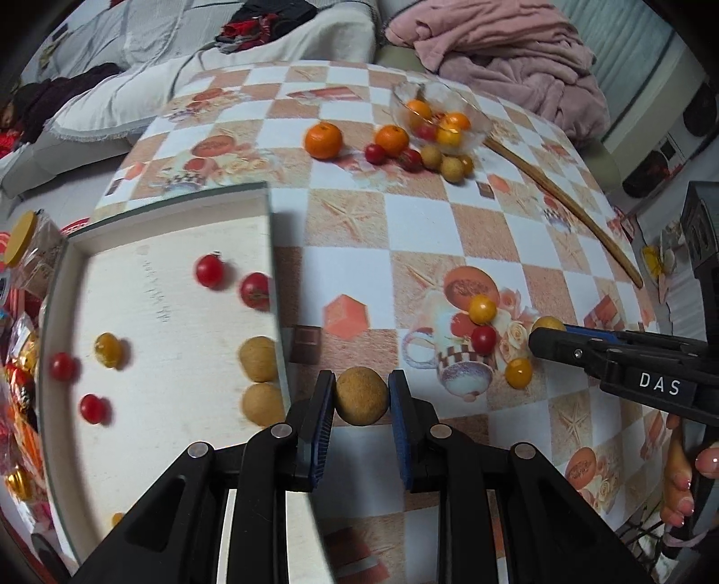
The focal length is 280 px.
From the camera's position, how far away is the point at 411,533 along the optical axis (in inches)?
5.38

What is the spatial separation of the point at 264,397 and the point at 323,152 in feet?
0.711

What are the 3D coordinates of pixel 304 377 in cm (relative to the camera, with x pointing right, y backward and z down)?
(-3.6, -16.9, 4.4)

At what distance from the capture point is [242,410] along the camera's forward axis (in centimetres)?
13.4

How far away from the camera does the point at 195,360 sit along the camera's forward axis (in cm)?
15.5

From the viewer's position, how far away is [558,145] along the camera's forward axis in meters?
0.379

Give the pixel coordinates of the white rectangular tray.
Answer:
(179, 449)

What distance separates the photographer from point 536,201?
0.925ft

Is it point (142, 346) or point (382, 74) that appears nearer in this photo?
point (142, 346)

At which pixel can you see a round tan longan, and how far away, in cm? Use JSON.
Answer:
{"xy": [361, 395], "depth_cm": 10.8}

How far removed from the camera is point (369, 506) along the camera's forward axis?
0.142 m

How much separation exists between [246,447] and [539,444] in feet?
0.711

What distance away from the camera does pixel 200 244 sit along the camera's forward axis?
18.8 cm

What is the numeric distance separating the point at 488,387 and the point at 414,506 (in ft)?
0.328

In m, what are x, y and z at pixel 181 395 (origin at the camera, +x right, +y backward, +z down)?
(-0.116, -0.144, 0.057)

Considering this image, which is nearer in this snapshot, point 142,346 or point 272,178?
point 142,346

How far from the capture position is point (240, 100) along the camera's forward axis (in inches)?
11.06

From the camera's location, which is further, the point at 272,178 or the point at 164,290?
the point at 272,178

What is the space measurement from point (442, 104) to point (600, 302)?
328mm
